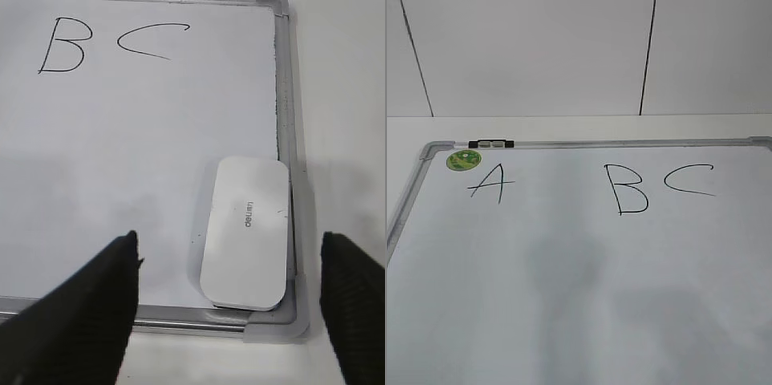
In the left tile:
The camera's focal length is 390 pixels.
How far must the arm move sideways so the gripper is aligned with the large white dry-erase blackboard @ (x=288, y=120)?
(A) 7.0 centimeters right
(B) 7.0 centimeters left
(A)
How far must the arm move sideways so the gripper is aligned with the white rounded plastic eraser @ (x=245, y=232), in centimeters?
1.6 centimeters right.
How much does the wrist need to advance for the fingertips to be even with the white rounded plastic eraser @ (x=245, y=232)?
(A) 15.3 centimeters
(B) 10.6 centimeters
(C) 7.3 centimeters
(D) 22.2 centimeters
(A)
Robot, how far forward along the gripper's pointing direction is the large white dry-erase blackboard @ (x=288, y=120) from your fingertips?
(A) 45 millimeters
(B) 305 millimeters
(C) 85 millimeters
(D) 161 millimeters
(B)
